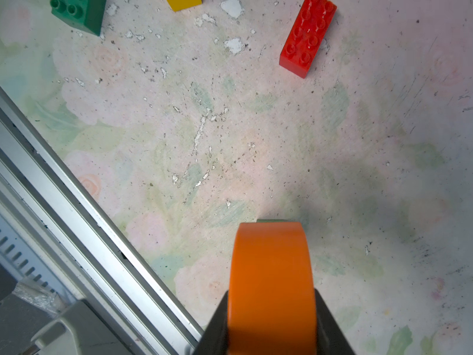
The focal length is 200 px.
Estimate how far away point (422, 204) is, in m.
0.241
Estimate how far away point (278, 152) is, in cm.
23.0
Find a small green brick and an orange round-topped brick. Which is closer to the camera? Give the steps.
Small green brick: at (79, 14), depth ≈ 19.5 cm
Orange round-topped brick: at (271, 307), depth ≈ 7.1 cm
Compare the depths: 7.1 < 19.5
Answer: orange round-topped brick
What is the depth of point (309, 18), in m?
0.197
